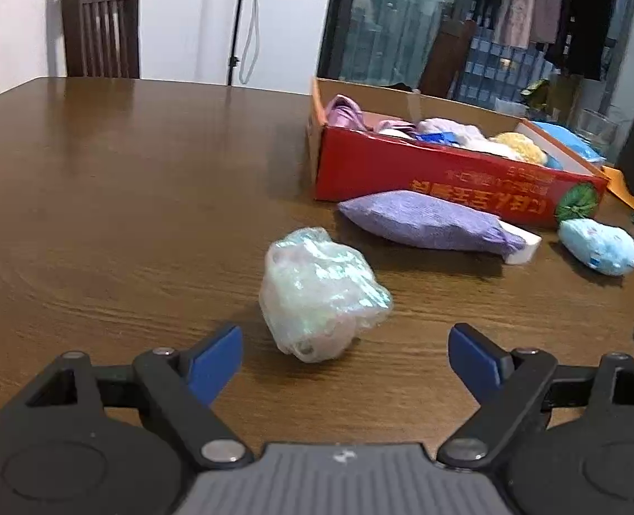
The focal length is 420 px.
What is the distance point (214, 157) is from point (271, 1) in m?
1.574

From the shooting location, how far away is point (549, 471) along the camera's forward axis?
0.166 feet

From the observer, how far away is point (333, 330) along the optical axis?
0.199 metres

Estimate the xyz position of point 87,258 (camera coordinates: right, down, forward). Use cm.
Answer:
(-16.3, 0.3, 26.4)

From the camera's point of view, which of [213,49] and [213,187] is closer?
[213,187]

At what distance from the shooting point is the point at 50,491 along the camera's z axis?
0.045 meters

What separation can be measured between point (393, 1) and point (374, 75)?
0.418 metres

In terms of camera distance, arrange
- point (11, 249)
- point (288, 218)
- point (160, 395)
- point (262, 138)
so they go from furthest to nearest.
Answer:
point (262, 138) → point (288, 218) → point (11, 249) → point (160, 395)

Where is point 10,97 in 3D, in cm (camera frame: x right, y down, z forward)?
(-56.1, -27.1, 55.7)

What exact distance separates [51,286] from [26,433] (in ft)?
0.706

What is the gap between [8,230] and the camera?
10.65 inches

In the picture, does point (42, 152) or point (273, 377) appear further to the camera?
point (42, 152)

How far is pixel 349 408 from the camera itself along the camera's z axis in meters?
0.202

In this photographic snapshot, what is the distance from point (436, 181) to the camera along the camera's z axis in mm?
367

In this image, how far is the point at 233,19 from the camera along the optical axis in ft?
5.506

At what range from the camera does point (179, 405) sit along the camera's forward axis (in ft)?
0.252

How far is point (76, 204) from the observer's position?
1.042 feet

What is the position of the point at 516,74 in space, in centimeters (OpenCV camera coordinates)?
(179.5, -164.8, 319.2)

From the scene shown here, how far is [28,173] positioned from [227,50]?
5.475ft

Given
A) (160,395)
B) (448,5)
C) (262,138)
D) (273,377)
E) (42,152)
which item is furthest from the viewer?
(448,5)

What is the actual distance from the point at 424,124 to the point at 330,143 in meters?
0.236

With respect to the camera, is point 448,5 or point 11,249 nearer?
point 11,249

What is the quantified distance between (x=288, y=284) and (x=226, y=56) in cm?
188.3
